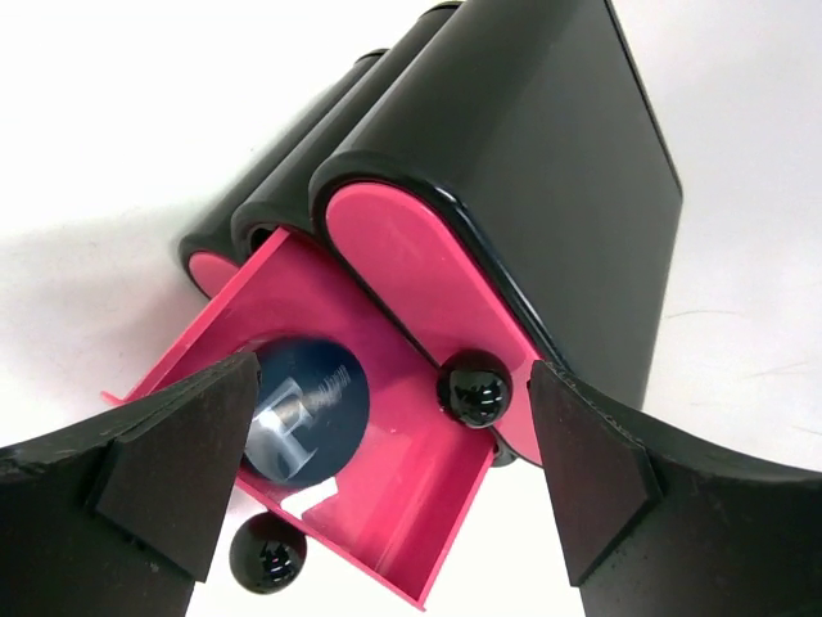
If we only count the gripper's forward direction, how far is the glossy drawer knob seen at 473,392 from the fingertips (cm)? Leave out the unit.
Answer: 1.5
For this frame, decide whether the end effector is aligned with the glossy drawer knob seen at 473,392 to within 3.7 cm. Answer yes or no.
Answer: no
